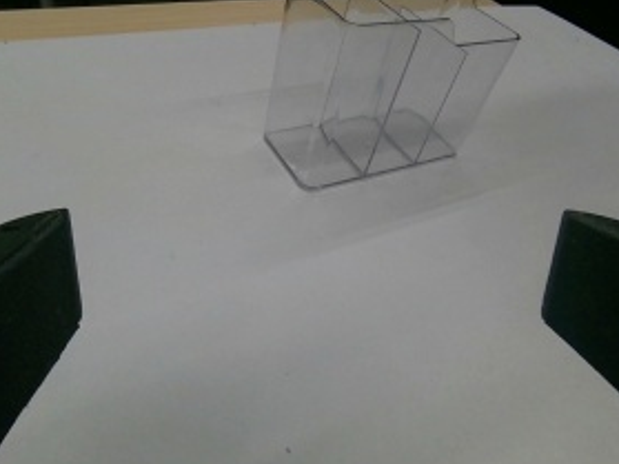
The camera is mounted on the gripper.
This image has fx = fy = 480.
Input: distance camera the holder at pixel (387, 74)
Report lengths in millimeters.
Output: About 245 mm from the camera.
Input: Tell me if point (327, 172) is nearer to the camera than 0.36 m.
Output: yes
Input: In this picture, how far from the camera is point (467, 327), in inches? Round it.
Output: Approximately 9 in.
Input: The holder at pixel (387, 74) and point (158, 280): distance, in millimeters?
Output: Around 152 mm.
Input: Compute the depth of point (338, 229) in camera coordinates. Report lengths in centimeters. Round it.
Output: Roughly 27 cm from the viewpoint.
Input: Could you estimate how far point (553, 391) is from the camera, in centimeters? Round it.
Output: Depth: 22 cm.
